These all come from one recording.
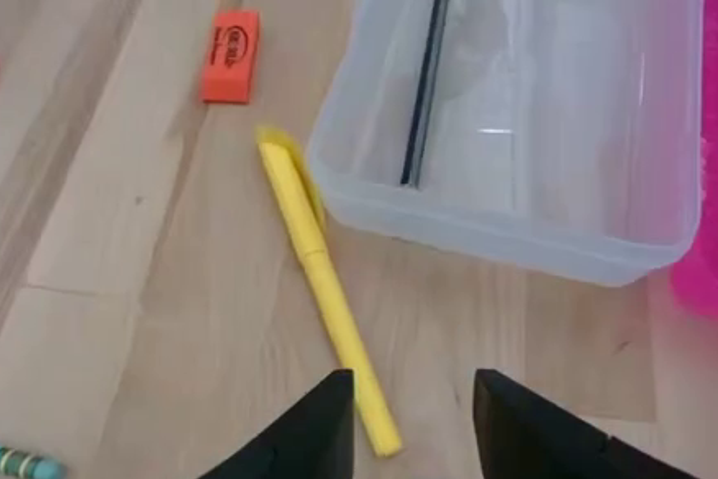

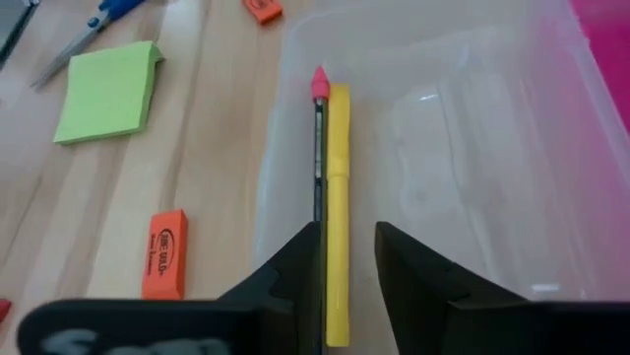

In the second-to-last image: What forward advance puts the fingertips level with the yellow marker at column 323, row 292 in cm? The yellow marker at column 323, row 292 is 8.6 centimeters ahead.
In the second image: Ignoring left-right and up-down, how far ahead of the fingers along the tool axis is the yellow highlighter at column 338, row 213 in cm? Roughly 4.1 centimeters ahead of the tips.
